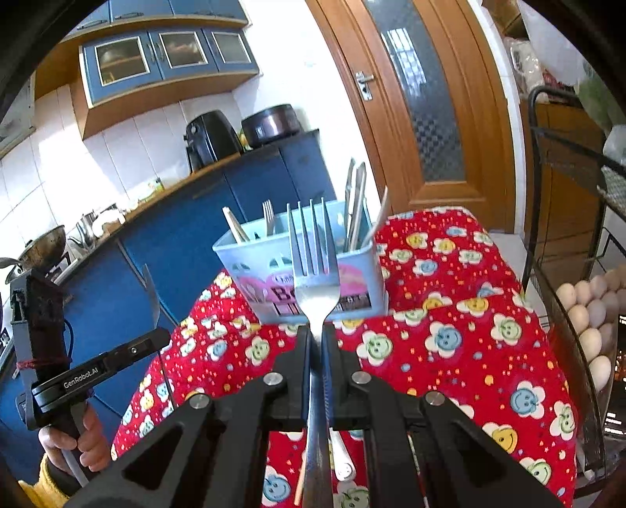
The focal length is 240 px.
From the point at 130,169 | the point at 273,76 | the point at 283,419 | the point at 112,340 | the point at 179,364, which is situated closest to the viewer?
the point at 283,419

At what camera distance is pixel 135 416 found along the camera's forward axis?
0.246 meters

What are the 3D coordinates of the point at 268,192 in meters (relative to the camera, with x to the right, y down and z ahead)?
(-0.203, -0.355, 1.020)

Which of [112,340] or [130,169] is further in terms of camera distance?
[130,169]

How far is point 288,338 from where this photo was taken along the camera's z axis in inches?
11.47

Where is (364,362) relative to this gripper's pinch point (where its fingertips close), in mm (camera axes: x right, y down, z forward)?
(52, 59, 106)

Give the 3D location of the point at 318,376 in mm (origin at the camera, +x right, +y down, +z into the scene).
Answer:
(2, 49, 105)

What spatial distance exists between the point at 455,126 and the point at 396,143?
359 mm

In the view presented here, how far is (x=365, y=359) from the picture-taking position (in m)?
0.238

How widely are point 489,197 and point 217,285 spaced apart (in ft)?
4.607

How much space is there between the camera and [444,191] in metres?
1.192

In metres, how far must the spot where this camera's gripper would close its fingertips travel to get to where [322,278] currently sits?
0.034

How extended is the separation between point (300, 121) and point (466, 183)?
106.8cm

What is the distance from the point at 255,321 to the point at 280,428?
318 millimetres

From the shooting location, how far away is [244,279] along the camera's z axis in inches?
11.63

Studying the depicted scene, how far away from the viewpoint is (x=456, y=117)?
0.889 m

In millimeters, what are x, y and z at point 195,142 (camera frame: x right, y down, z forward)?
(-560, -608, 915)

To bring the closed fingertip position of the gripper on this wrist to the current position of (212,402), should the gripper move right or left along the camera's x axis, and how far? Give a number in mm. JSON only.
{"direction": "left", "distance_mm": 33}

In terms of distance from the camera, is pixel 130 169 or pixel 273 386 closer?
pixel 273 386

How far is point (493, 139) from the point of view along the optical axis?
84.7cm

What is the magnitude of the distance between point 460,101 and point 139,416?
160.3cm

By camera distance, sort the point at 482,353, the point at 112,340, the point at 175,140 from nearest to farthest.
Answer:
the point at 482,353
the point at 112,340
the point at 175,140

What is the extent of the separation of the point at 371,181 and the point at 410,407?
1.480 m

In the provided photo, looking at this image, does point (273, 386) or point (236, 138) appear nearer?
point (273, 386)

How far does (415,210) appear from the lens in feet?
4.437

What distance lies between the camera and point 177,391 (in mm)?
274

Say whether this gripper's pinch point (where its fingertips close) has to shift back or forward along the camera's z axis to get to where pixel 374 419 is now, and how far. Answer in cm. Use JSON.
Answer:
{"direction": "back", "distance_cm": 7.2}
